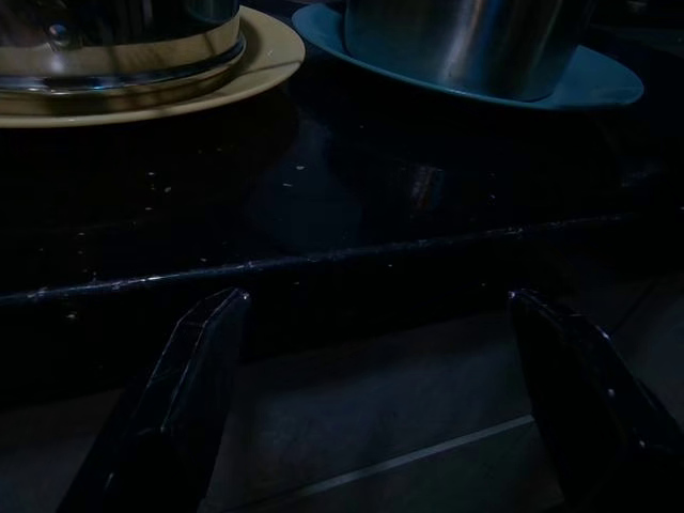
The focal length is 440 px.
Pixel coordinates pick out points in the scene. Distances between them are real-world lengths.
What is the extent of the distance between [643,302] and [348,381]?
0.740 feet

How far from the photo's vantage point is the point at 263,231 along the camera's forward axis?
0.476 ft

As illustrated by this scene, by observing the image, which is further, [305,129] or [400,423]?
[400,423]

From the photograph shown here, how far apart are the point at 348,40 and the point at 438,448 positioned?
30.0cm

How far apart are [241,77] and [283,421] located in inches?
7.01

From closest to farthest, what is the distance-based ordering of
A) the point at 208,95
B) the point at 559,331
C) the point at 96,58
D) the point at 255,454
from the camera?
the point at 559,331, the point at 96,58, the point at 208,95, the point at 255,454

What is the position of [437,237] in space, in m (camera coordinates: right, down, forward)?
(0.033, -0.004, 0.155)

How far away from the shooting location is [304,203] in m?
0.161

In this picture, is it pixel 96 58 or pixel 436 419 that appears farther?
pixel 436 419

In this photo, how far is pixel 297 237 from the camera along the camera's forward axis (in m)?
0.145

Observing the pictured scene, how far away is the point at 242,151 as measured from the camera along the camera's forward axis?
0.593ft

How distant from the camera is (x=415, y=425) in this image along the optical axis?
0.974ft

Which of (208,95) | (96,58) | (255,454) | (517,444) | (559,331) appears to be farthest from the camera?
(517,444)

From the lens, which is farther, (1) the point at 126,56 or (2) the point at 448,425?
(2) the point at 448,425

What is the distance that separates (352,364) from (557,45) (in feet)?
0.696

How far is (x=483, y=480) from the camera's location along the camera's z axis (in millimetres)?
433

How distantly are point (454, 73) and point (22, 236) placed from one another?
0.702 feet

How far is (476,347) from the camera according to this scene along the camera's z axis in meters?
0.252

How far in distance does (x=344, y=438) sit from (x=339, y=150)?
18.0 cm

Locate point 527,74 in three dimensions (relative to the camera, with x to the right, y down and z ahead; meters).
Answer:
(0.105, -0.100, 0.250)

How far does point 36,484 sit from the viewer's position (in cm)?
19.4

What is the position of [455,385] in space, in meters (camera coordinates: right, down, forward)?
(0.071, 0.086, 0.277)

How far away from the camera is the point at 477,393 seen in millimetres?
297
